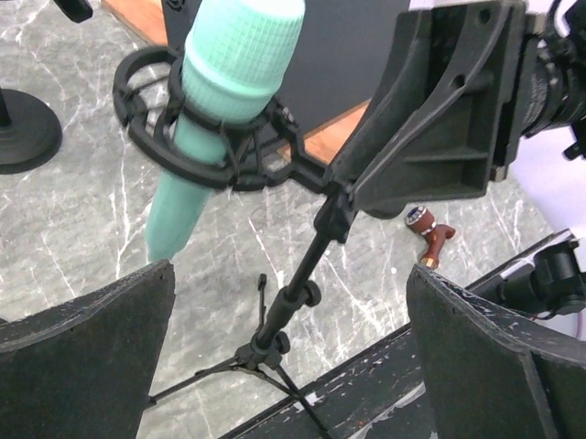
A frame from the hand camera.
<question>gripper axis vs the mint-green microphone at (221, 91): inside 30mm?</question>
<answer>No</answer>
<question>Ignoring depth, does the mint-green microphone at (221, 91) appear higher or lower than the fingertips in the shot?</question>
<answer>Higher</answer>
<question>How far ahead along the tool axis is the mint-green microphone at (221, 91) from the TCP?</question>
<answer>6.3cm</answer>
